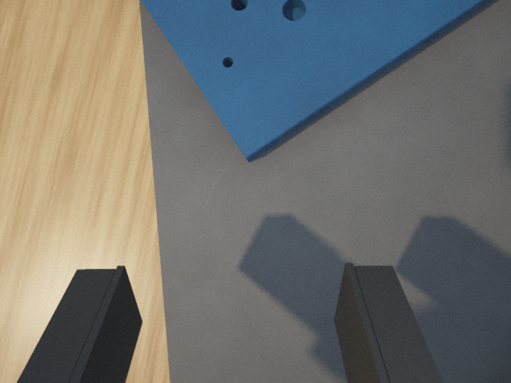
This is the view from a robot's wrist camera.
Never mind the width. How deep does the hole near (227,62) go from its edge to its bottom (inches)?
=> 0.3
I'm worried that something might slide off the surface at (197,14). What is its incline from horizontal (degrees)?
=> 0
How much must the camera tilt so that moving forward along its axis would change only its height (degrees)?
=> 8
